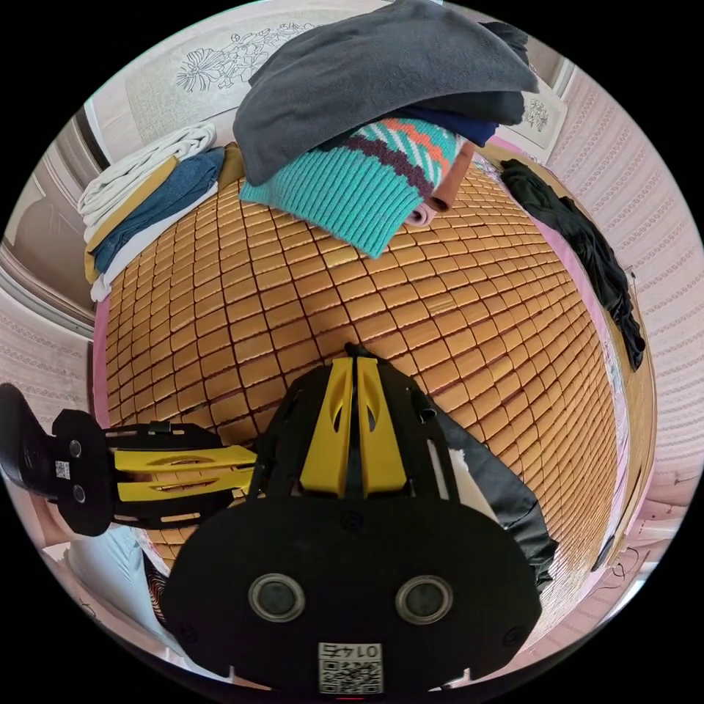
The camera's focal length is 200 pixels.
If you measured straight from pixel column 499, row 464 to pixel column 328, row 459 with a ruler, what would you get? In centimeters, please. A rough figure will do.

21

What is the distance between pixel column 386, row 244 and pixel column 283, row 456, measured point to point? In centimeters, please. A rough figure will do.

22

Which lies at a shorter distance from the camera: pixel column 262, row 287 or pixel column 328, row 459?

pixel column 328, row 459

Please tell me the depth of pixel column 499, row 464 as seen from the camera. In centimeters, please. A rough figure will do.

17

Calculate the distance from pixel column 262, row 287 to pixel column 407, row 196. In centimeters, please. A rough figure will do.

18

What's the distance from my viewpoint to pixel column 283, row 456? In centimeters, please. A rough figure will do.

6

